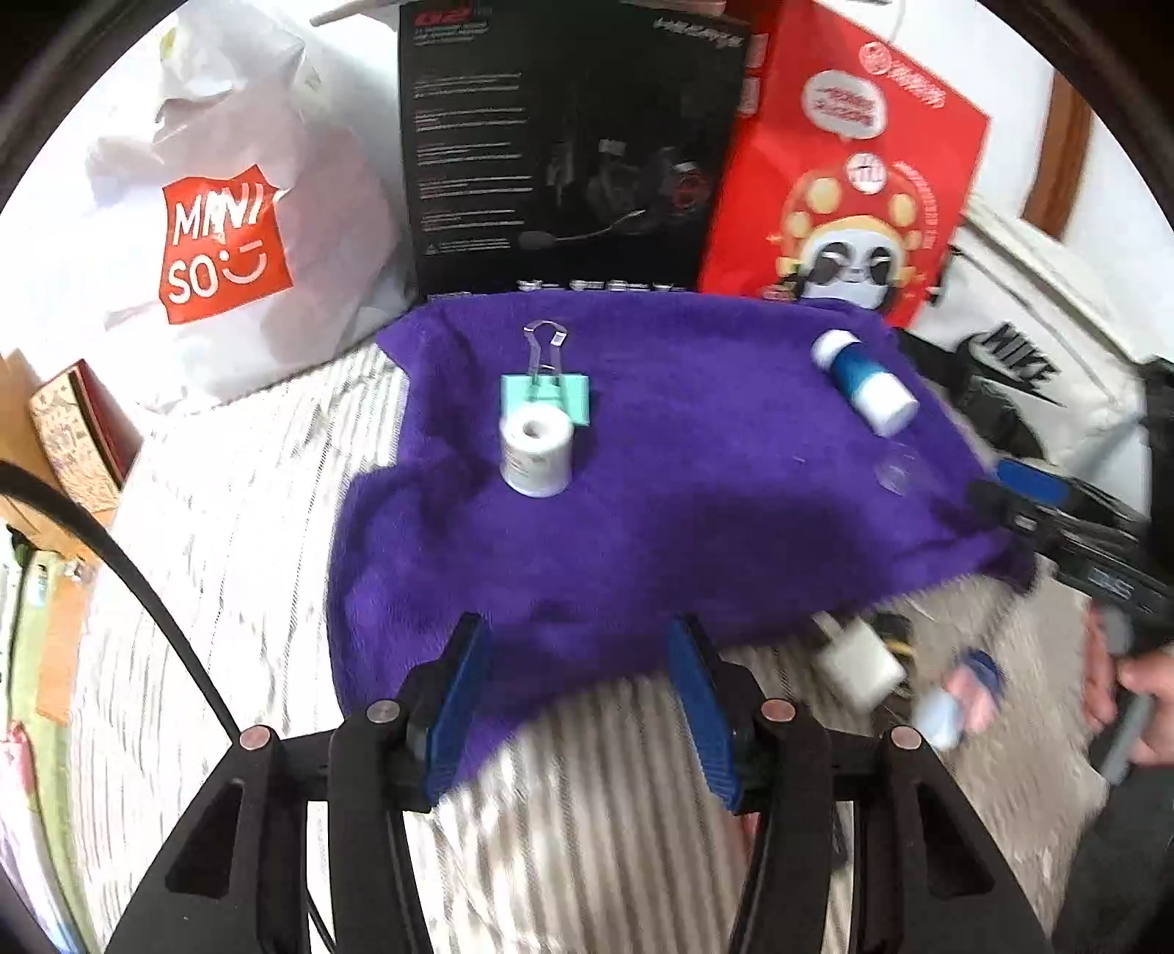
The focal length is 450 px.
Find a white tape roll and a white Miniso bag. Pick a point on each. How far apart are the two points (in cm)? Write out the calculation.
White tape roll: at (536, 435), depth ≈ 19.1 cm
White Miniso bag: at (271, 240), depth ≈ 15.2 cm
Gap in the image plane ≈ 16.6 cm
Depth gap = 19.1 - 15.2 = 3.9 cm
Straight-line distance = √(gap in the image plane² + depth gap²) = √(16.6² + 3.9²) = 17.1 cm
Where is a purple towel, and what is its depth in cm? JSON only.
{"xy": [727, 494], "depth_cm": 20.8}
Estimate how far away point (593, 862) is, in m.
0.119
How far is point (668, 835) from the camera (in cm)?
12.5
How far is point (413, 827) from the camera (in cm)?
12.1
